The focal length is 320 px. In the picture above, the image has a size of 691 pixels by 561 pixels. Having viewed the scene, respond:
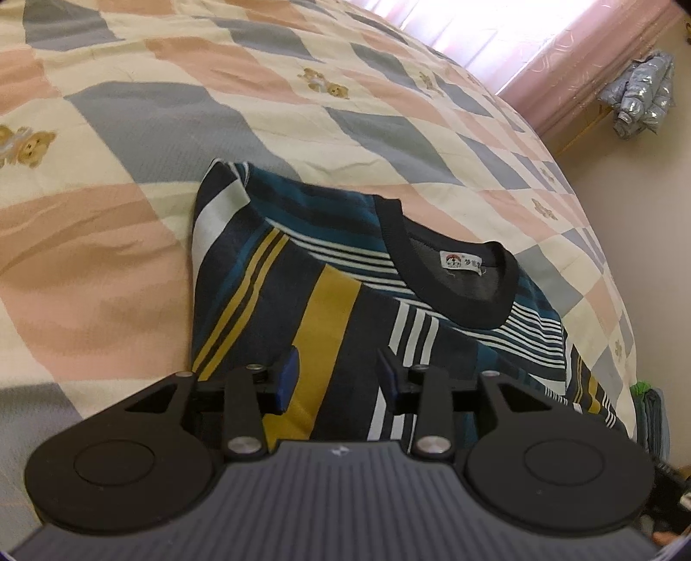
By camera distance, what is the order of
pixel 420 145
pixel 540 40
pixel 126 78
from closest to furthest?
pixel 126 78 < pixel 420 145 < pixel 540 40

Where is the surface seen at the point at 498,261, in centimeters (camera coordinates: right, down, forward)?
(17.5, -1.6, 32.8)

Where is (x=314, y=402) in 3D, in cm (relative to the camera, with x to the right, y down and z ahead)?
(-1.4, 6.9, 16.4)

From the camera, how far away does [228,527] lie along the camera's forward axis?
0.04 meters

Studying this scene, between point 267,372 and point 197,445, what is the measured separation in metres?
0.04

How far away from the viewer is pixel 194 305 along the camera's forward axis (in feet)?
0.54

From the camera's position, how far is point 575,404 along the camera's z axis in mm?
297

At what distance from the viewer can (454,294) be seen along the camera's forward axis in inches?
10.51

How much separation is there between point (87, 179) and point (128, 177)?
2.8cm

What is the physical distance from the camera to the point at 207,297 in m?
0.16

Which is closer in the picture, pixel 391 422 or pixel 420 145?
pixel 391 422

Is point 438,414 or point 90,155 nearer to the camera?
point 438,414

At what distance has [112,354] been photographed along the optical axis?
5.01 inches

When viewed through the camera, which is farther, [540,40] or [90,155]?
[540,40]

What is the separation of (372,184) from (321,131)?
0.08 meters

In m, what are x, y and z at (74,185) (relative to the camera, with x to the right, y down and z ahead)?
(-0.162, -0.055, 0.139)

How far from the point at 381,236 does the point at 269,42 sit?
0.33m

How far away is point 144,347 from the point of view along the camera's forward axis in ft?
0.46

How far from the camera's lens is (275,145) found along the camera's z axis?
0.26m

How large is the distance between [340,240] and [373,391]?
0.11 metres

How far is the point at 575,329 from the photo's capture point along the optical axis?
392mm

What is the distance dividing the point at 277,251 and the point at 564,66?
6.362 feet

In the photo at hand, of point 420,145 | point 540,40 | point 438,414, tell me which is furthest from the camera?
point 540,40
